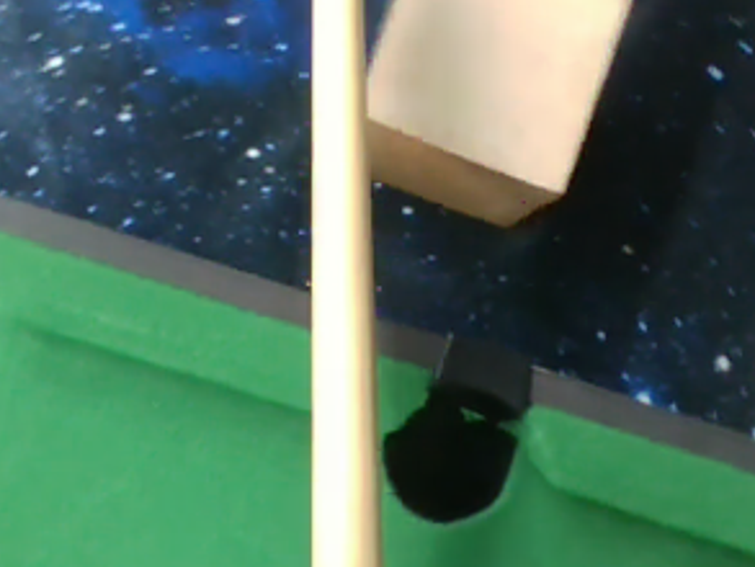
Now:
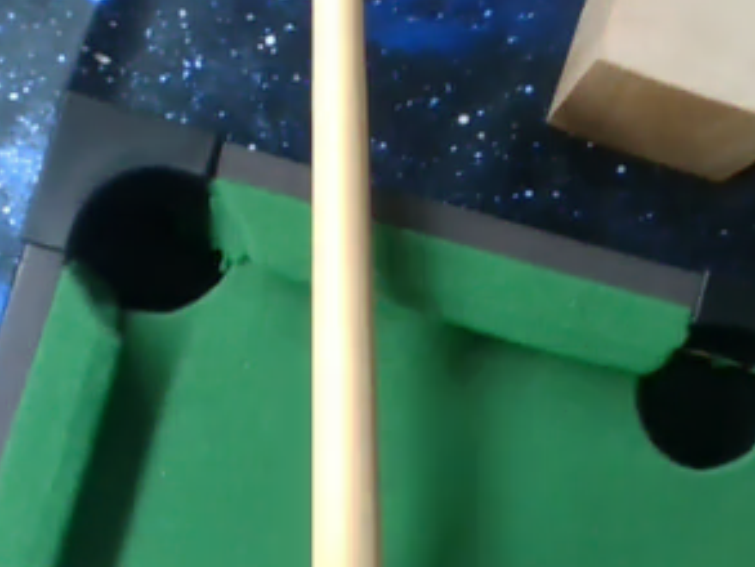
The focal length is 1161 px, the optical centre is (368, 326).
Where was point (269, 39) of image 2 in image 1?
[54, 61]
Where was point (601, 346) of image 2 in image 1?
hidden
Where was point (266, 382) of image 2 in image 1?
[7, 426]
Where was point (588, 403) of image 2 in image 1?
hidden
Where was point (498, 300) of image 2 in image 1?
[239, 355]
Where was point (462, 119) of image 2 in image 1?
[251, 153]
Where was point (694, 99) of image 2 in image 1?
[455, 158]
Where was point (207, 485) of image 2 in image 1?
out of view
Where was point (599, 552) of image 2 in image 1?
out of view
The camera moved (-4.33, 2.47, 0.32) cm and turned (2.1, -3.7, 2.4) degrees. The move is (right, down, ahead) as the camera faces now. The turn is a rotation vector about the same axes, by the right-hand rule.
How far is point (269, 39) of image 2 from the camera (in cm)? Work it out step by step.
Match in image 1: (54, 61)
Lens distortion: small
Corrected for the turn = (54, 61) rotated by (-2.1, 3.7, -2.4) degrees = (126, 121)
Shift in x = 126 − 269 = -143 px
Pixels from centre = 126 − 368 = -242 px
Depth = (focal length × move right − pixels from centre × move ahead) / shift = (1161 × (-4.33) − (-242) × 0.32) / (-143) = (-5027.13 − (-77.44)) / (-143) = -4949.69 / (-143) = 34.6 cm
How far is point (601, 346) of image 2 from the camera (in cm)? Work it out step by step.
Match in image 1: hidden, so can't triangulate
Estimated depth ≈ 27.9 cm
